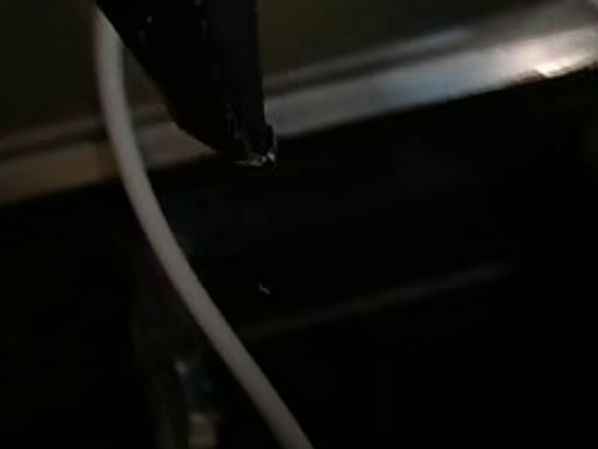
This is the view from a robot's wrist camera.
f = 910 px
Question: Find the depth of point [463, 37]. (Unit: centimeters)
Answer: Around 43.5 centimeters

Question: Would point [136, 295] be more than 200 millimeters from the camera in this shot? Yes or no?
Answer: Yes

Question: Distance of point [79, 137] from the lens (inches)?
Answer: Around 17.6 inches

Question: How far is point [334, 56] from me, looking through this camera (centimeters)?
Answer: Around 44.3 centimeters

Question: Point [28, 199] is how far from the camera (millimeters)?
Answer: Around 451 millimeters

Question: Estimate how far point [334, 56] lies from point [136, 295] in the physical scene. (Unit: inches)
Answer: Around 5.8 inches

